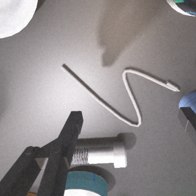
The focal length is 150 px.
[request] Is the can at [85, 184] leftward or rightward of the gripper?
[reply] left
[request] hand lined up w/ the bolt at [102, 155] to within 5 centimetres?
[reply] no
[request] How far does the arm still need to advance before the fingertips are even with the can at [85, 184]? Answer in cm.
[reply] 2 centimetres
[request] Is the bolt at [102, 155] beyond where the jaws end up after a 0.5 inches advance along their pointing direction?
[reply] yes
